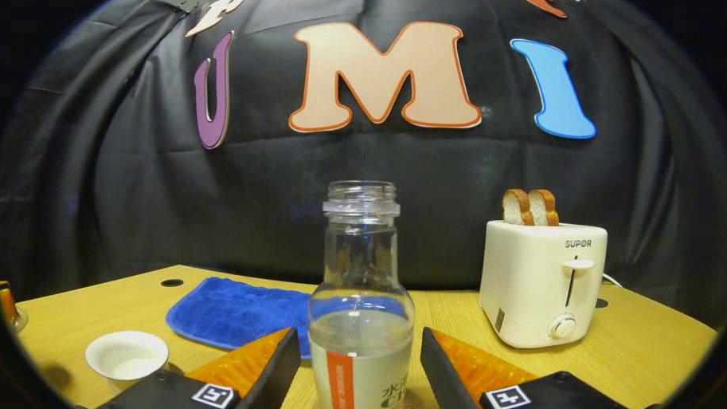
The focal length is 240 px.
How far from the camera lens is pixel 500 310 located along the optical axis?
0.25m

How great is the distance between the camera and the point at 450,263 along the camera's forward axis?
434mm

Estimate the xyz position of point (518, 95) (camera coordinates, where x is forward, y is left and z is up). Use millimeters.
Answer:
(370, -324, 286)

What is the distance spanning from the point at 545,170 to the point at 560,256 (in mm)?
286

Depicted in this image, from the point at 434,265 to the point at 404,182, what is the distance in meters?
0.19

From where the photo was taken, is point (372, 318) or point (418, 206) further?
point (418, 206)

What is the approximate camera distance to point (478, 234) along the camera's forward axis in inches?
16.58

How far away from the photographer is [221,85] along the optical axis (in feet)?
1.47

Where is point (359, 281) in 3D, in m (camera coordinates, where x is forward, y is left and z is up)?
(0.106, 0.002, -0.040)

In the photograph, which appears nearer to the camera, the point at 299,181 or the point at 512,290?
the point at 512,290

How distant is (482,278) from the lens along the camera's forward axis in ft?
1.21

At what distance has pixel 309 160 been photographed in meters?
0.45

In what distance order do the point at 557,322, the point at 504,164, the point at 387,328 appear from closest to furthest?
the point at 387,328
the point at 557,322
the point at 504,164

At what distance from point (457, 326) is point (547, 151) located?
16.95 inches

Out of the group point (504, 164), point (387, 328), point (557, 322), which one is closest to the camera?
point (387, 328)

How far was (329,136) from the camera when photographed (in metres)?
0.44

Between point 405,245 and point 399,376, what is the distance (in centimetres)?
35.4

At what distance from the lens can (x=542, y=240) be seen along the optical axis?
0.21m

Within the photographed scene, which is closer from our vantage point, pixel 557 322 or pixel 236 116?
pixel 557 322

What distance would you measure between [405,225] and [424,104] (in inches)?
10.42

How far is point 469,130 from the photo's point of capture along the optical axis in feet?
1.32

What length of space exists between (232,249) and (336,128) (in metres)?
0.38

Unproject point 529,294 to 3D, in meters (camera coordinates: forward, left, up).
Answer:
(0.205, -0.190, -0.108)
